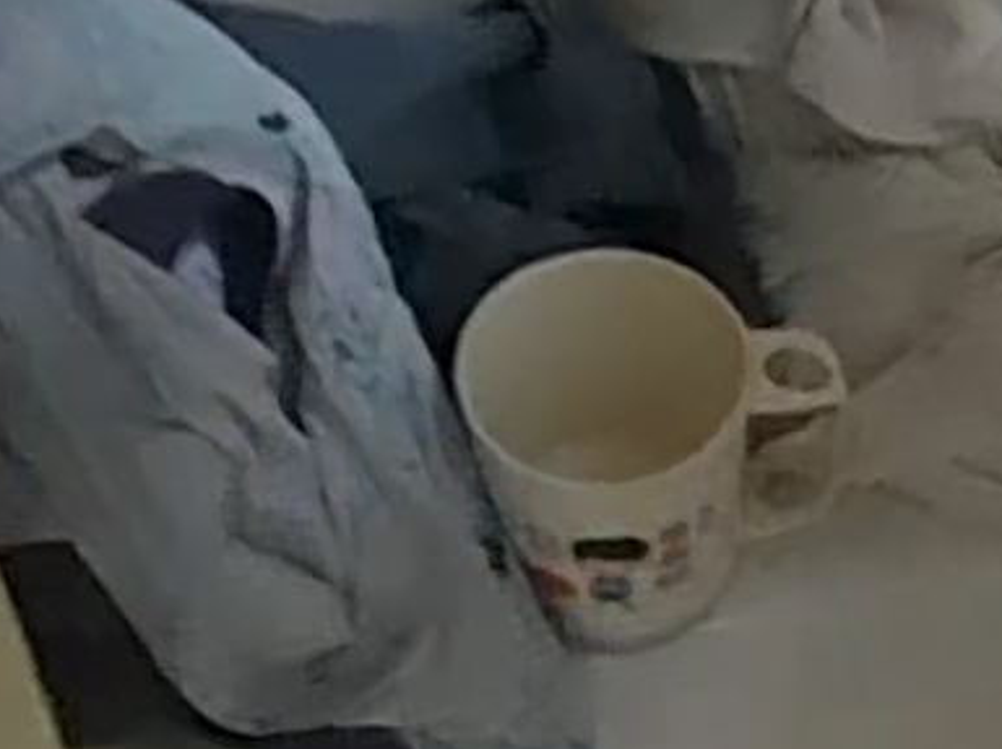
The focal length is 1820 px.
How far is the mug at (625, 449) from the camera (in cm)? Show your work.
Edge pixels: (638, 248), (638, 649)
Real size ≈ 12.0 cm
Size in the image = 649 - 248 = 401 px
Distance from the camera = focal length * real size / size in the image = 1820 * 12.0 / 401 = 54.5 cm
